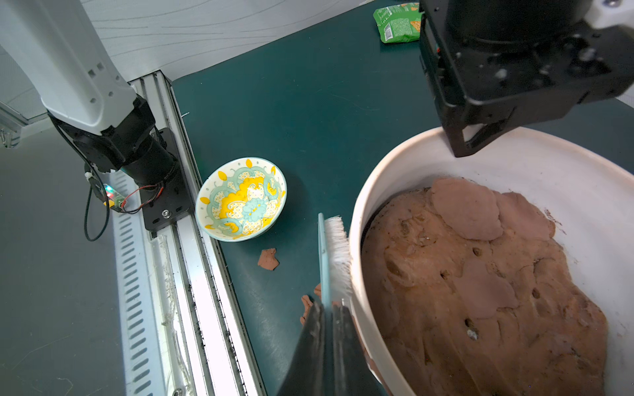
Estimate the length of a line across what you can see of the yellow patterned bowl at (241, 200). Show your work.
True size ≈ 12.7 cm
Edges: (208, 233), (275, 166)
Size in the image = √((275 − 208)² + (233 − 166)²) = 95 px
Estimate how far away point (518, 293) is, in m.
0.168
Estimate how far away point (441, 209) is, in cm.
20.5
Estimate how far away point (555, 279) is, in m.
0.172
